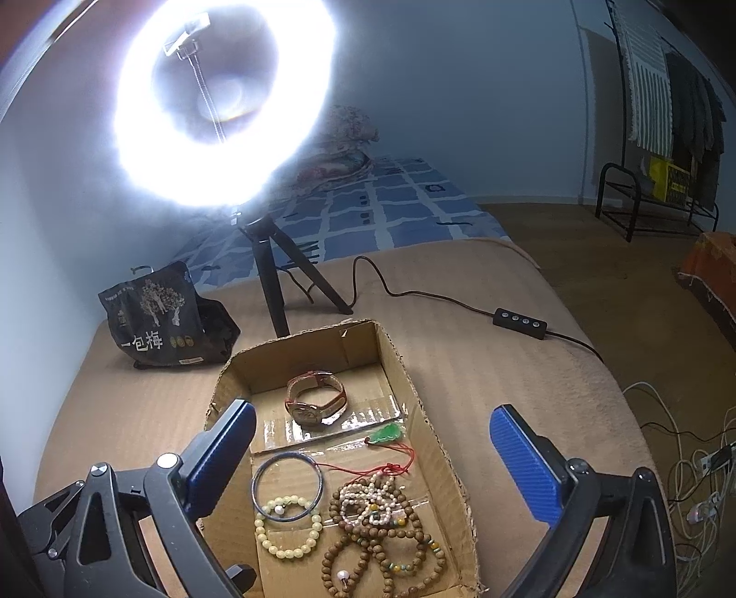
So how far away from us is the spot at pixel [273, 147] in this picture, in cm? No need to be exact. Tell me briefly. The spot at pixel [273, 147] sits 21 centimetres from the camera.
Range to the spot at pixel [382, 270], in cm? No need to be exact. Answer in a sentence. The picture puts the spot at pixel [382, 270] at a depth of 46 centimetres.
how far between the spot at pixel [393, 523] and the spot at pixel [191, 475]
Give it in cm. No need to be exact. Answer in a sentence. The spot at pixel [393, 523] and the spot at pixel [191, 475] sit about 17 centimetres from each other.
